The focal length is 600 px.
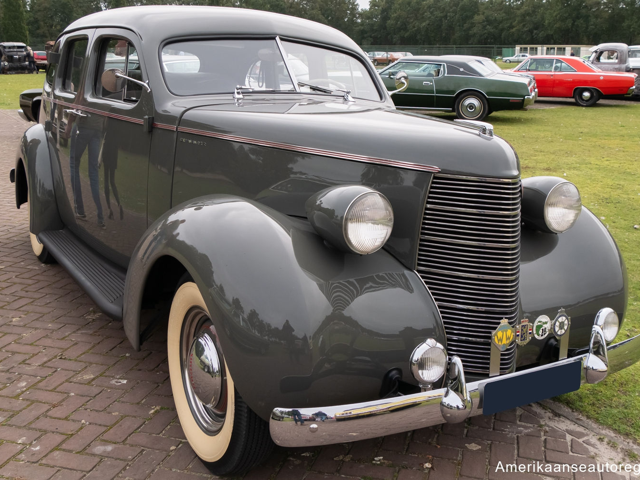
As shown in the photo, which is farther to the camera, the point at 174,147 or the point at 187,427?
the point at 174,147

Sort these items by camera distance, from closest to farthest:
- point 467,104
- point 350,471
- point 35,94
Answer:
point 350,471 < point 35,94 < point 467,104

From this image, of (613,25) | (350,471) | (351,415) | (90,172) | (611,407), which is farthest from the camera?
(613,25)

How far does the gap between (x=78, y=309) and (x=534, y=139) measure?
982 centimetres

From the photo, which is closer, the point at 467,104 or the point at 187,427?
the point at 187,427

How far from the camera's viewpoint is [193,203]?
2.57 m

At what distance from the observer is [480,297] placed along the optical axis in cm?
237

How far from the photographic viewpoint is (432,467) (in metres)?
2.52

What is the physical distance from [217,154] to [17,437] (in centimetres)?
157

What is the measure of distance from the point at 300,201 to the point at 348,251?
0.46m

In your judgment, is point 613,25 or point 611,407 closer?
point 611,407

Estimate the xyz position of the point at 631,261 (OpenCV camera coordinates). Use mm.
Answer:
(2632, 180, 4982)

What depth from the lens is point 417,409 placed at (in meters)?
2.02

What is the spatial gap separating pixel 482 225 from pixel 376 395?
2.54 feet

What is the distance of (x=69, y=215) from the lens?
438cm

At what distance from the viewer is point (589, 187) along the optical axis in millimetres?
7654

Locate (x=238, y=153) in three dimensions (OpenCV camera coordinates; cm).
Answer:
(-38, -41, 283)

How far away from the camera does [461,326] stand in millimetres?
2376

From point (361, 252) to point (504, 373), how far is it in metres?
0.81

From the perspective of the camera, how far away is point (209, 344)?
2.43m

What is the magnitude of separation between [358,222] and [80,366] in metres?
2.01

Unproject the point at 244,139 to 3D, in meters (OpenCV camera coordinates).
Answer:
(-0.35, -0.47, 2.79)

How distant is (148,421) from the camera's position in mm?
2836
